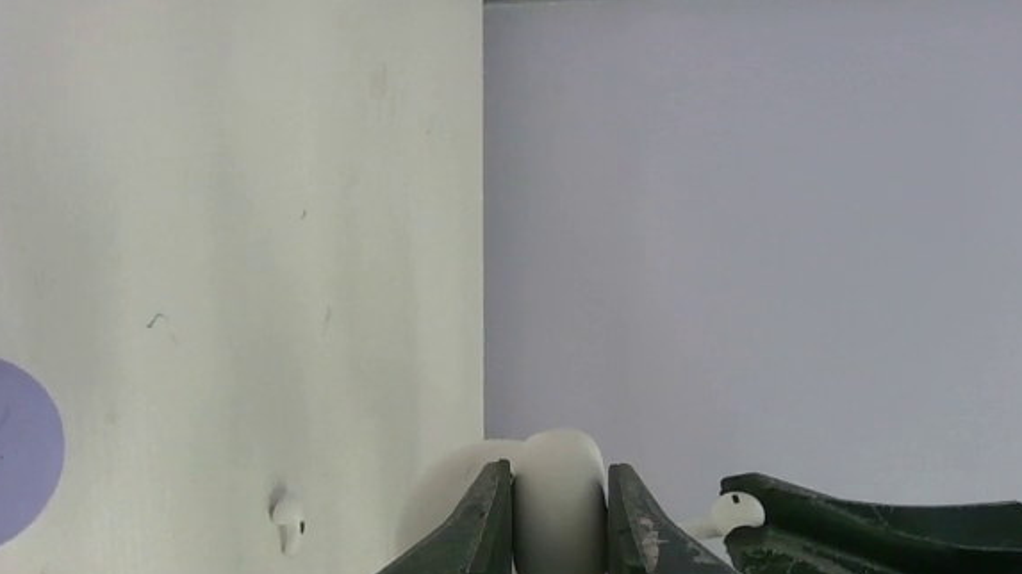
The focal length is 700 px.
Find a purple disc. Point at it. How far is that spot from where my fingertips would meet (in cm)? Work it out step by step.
Where the fingertips would meet: at (560, 473), depth ≈ 14.9 cm
Purple disc: at (27, 430), depth ≈ 17.4 cm
Ahead = object depth - fingertip depth = 17.4 - 14.9 = 2.5 cm
Right of the fingertips ≈ -13.5 cm
Down from the fingertips ≈ -0.7 cm
Straight-line distance = √(ahead² + right² + down²) = √(2.5² + (-13.5)² + (-0.7)²) = 13.7 cm
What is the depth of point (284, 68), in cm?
33.2
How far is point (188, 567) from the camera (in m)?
0.266
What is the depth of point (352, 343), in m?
0.414
